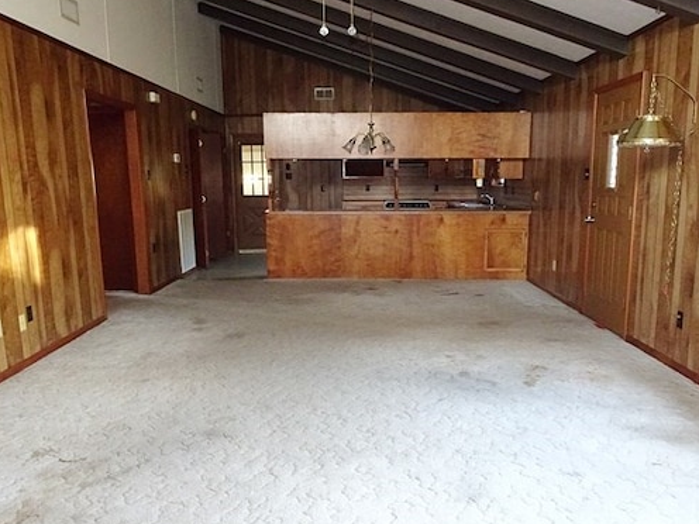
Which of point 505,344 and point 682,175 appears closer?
point 682,175

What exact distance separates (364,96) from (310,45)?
160cm

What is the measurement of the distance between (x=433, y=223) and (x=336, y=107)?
3542 millimetres

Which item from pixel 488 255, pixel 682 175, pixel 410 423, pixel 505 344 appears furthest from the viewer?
pixel 488 255

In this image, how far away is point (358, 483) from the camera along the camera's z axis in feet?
7.81

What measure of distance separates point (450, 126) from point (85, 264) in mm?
4581

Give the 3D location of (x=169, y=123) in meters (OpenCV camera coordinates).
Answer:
(-2.25, -1.74, 6.70)

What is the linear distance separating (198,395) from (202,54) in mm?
6227

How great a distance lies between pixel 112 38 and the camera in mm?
5065

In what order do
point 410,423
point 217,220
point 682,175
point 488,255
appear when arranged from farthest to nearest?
1. point 217,220
2. point 488,255
3. point 682,175
4. point 410,423

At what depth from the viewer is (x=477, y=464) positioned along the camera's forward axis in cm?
254

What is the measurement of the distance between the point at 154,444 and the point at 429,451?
1.39 meters

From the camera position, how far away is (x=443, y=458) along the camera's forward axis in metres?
2.59

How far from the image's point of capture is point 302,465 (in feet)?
8.32

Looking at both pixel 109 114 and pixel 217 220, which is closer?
pixel 109 114

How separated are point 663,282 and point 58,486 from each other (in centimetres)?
393

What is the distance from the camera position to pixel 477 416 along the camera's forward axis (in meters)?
3.03

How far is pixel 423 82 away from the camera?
8.22 meters

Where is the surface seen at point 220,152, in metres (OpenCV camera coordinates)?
(-2.16, -1.83, 8.94)

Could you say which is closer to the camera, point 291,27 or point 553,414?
point 553,414

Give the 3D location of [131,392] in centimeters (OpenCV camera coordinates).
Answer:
(-138, 83, 341)

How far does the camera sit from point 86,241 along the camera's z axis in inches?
187

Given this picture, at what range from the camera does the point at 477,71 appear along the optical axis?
634 centimetres
